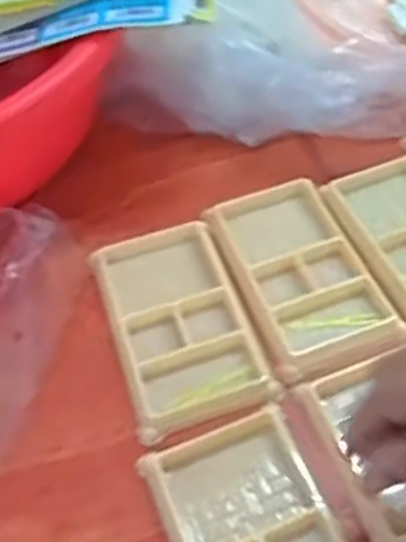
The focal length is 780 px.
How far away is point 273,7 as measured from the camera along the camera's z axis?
55.5cm

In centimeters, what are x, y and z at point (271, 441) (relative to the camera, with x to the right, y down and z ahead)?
(3.7, 8.9, 42.3)

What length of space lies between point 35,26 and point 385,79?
0.23 meters

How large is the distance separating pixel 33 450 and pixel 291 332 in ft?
0.51

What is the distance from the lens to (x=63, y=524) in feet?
1.34

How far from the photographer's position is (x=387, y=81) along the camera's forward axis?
51.6cm

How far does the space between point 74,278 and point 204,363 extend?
101 mm

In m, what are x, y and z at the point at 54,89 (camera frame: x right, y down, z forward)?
(-0.090, -0.110, 0.469)

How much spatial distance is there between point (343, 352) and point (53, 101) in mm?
229

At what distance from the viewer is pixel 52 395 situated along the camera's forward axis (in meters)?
0.45

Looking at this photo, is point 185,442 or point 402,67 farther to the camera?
point 402,67

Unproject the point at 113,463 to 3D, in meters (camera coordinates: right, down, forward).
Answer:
(-0.046, 0.099, 0.423)

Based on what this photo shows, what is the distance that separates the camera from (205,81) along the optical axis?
1.769 ft

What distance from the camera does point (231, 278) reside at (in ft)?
1.60

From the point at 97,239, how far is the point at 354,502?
0.23 metres

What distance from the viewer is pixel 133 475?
41.8 cm

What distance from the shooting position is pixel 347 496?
404mm

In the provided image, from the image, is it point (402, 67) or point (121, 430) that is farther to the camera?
point (402, 67)

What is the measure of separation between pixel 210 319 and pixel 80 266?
8.9 centimetres

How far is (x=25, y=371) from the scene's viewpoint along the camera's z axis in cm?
45.8
